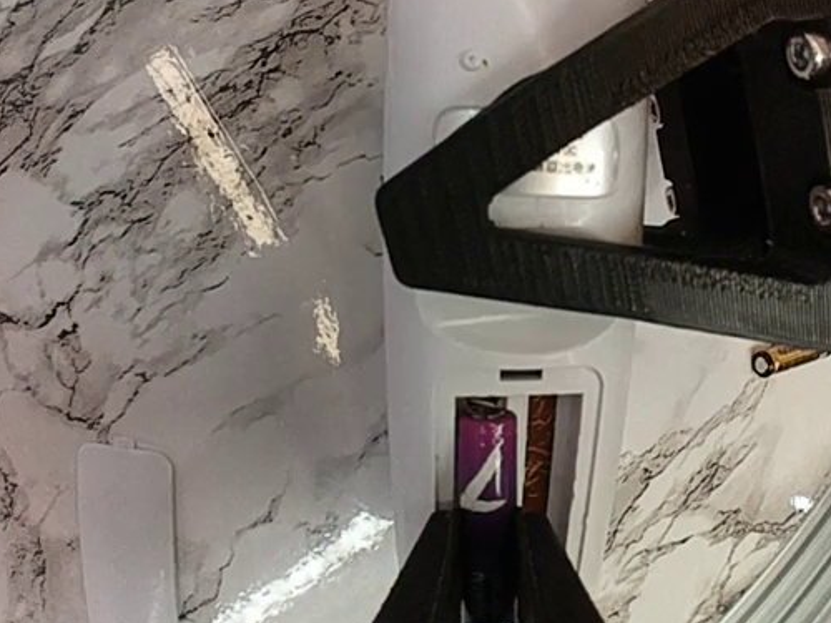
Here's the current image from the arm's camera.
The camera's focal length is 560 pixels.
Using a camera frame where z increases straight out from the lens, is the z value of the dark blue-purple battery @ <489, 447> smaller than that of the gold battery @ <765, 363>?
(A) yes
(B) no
(A) yes
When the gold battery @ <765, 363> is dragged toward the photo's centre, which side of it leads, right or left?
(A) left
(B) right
(A) left
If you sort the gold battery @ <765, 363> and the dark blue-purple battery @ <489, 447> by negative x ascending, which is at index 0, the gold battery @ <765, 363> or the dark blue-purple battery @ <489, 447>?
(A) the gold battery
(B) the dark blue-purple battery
(A) the gold battery
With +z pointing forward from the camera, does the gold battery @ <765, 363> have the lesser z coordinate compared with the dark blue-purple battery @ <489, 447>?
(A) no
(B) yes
(A) no
